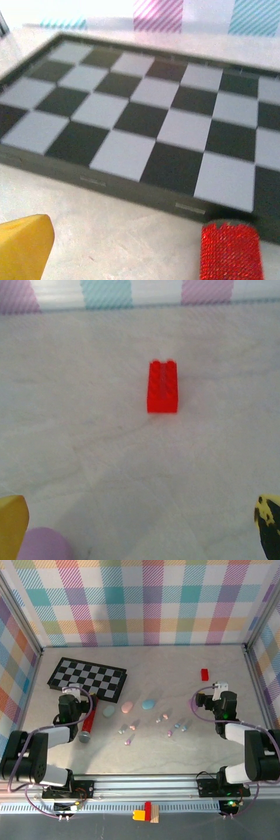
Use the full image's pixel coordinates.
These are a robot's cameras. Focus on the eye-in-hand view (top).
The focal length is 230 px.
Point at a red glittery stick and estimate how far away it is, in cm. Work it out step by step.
Location: (230, 251)
Opposite edges: (201, 249), (259, 249)
Size in pixels = 259 − 201 = 58 px
True size ≈ 3.7 cm
Distance from the camera = focal length × true size / size in pixels = 230 × 3.7 / 58 = 14.7 cm
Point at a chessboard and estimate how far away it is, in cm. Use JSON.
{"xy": [175, 122], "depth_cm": 20.2}
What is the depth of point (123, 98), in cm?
22.1
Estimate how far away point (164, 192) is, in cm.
16.0
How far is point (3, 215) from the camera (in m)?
0.18
